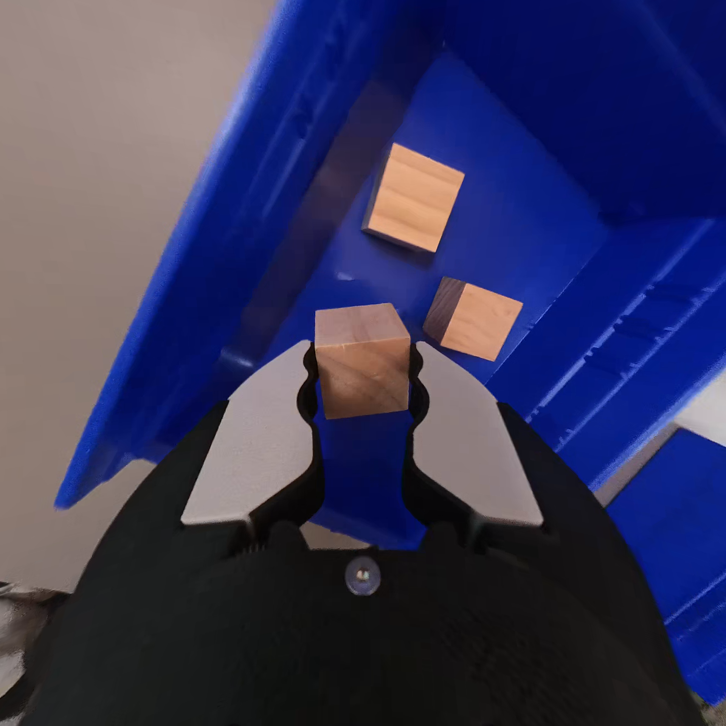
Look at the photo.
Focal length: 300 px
Is pixel (714, 267) at a shallower depth than pixel (194, 514)? Answer yes or no.
=> no
what depth is pixel (126, 411) at
Measure in m.
=> Around 0.126m.
Pixel (113, 398) — depth in m?
=> The camera is 0.111m from pixel (113, 398).
Less than 0.21m between the lens and pixel (168, 304)? Answer yes or no.
=> yes
What's the length of the vector from pixel (714, 267) to pixel (194, 514) in m?
=> Roughly 0.240m.
camera to pixel (566, 0) distance pls
Measure in m.
=> It's roughly 0.117m from the lens.
Determine the distance from pixel (113, 398) to pixel (126, 411). Measure in m.
=> Just about 0.019m.
How far do you reckon pixel (168, 304) is from pixel (687, 332) in m?
=> Roughly 0.231m.
